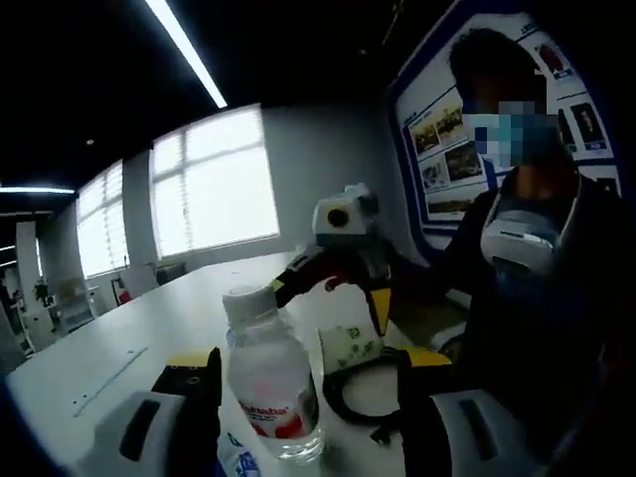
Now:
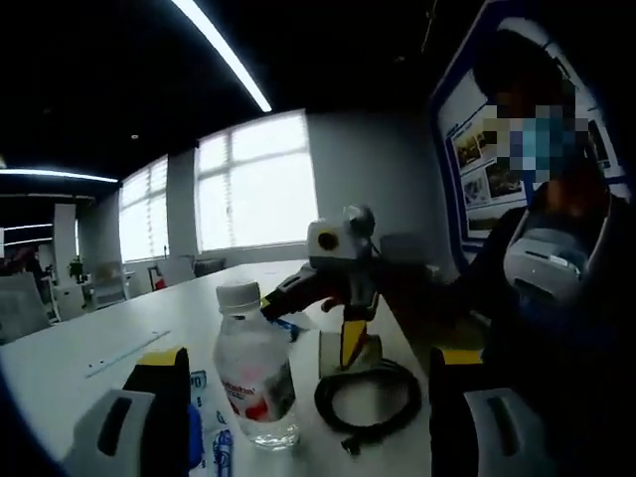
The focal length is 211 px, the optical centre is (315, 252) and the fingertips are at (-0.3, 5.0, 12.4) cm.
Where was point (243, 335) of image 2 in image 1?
[261, 346]
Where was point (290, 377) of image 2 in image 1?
[313, 384]
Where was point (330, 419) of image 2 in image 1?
[346, 415]
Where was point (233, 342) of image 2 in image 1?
[249, 354]
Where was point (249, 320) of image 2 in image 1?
[267, 330]
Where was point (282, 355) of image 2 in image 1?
[306, 361]
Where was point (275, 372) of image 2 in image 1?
[306, 383]
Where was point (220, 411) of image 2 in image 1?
[231, 433]
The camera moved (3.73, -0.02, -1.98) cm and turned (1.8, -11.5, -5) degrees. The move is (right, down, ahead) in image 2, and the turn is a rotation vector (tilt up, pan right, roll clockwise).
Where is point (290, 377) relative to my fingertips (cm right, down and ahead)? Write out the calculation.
Same point in image 1: (313, 384)
Lens distortion: large, but it has little effect on this depth
With the camera's turn undone = (313, 384) rotated by (-1.8, 11.5, 5) degrees = (344, 396)
Disparity in x = 344 - 290 = 54 px
Pixels from centre = 344 - 315 = 29 px
Depth = (focal length × move right - pixels from centre × move ahead) / disparity = (211 × 3.73 - 29 × (-1.98)) / 54 = (787.03 - (-57.42)) / 54 = 844.45 / 54 = 15.6 cm
Right of the camera ≈ -2.1 cm
Down from the camera ≈ 10.6 cm
From the fingertips = (right, down, depth) - fingertips = (-2.1, 10.6, 15.6) - (-0.3, 5.0, 12.4) = (-1.8, 5.6, 3.2) cm
Would closing now pinch that exact spot? no
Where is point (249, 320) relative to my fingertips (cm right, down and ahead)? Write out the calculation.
Same point in image 1: (267, 330)
Lens distortion: small
With the camera's turn undone = (267, 330) rotated by (-1.8, 11.5, 5) degrees = (303, 333)
Disparity in x = 303 - 249 = 54 px
Pixels from centre = 303 - 315 = -12 px
Depth = (focal length × move right - pixels from centre × move ahead) / disparity = (211 × 3.73 - (-12) × (-1.98)) / 54 = (787.03 - 23.76) / 54 = 763.27 / 54 = 14.1 cm
Right of the camera ≈ -4.7 cm
Down from the camera ≈ 4.9 cm
From the fingertips = (right, down, depth) - fingertips = (-4.7, 4.9, 14.1) - (-0.3, 5.0, 12.4) = (-4.4, -0.1, 1.7) cm
Would closing now pinch that exact spot? no
